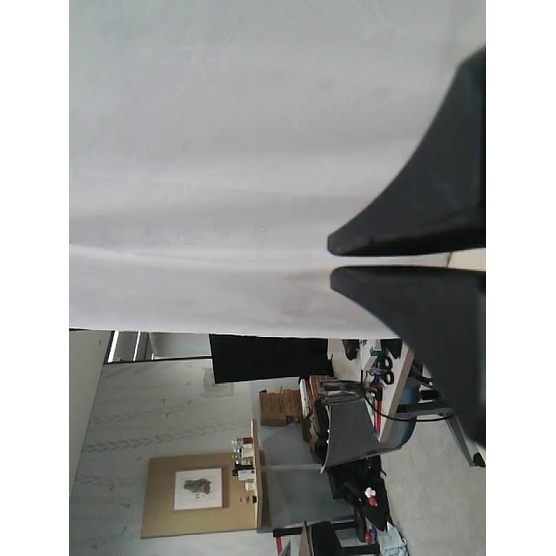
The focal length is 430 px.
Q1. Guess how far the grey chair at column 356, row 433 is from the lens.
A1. roughly 6.0 feet

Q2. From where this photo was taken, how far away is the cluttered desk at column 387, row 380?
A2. roughly 4.4 feet

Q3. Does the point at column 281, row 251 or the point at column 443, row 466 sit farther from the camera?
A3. the point at column 443, row 466

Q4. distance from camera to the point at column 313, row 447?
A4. roughly 14.8 feet

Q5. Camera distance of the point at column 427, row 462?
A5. roughly 9.4 feet

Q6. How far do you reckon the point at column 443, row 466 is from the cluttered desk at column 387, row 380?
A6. roughly 5.7 feet

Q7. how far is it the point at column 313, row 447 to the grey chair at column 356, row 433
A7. roughly 9.5 feet

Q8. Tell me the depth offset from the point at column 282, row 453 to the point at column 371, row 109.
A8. roughly -12.8 feet

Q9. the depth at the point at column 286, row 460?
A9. roughly 14.9 feet

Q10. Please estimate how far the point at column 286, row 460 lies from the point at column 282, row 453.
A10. roughly 0.3 feet

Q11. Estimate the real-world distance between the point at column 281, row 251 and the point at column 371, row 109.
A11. roughly 1.0 feet

